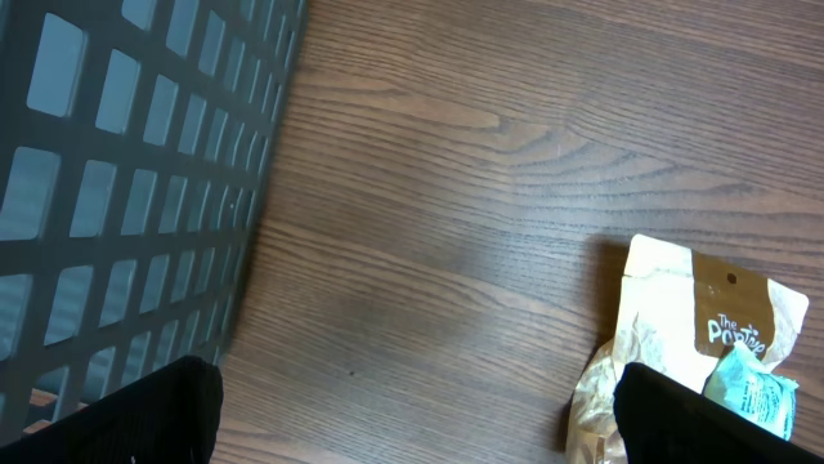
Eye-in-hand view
> Swiping the cream packet at [699, 303] toward the gripper: left or right, from the camera's view?
left
> If the photo were flipped horizontally, which side would the green packet at [756, 393] be on, right or left?
left
> Measuring distance in pixels from the image's bottom edge, which of the green packet at [756, 393] or the cream packet at [699, 303] is closer?
the green packet
> If I pad the canvas so the cream packet at [699, 303] ends up centred, which side needs the extra padding, right or left?
right
